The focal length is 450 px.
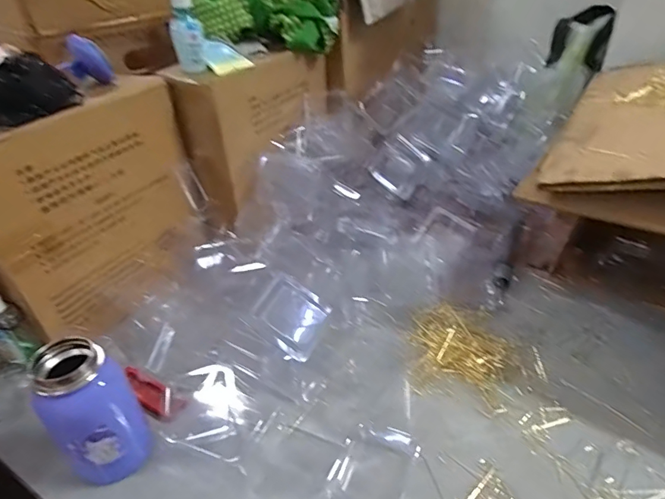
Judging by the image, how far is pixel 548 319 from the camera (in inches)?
23.47

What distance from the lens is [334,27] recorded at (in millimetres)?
737

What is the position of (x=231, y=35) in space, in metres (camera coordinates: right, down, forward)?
(-0.154, -0.324, 0.725)

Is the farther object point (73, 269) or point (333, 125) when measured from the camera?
point (333, 125)

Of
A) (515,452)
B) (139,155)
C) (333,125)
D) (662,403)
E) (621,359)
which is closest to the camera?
(515,452)

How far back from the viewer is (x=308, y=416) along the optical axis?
19.24 inches

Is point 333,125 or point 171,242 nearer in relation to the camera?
point 171,242

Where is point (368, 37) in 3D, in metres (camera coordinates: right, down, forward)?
(0.064, -0.377, 0.850)

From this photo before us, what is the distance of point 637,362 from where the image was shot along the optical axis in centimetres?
53.6

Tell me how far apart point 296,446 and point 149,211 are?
37.6 cm

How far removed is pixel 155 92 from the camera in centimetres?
59.9

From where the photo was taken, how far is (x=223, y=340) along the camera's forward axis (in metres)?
0.546

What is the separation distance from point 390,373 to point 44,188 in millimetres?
437

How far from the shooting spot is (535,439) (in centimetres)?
44.9

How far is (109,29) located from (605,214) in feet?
2.517

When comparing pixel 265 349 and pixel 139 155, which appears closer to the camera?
pixel 265 349

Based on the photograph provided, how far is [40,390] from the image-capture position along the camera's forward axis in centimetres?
36.8

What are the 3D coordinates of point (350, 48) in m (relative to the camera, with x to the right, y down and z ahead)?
(0.031, -0.345, 0.821)

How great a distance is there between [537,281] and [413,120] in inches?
12.27

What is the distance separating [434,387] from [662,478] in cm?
22.4

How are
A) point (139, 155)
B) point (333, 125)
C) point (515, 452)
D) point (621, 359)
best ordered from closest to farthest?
point (515, 452)
point (621, 359)
point (139, 155)
point (333, 125)

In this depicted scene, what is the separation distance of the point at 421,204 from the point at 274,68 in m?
0.300

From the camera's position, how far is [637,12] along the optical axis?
74.5cm
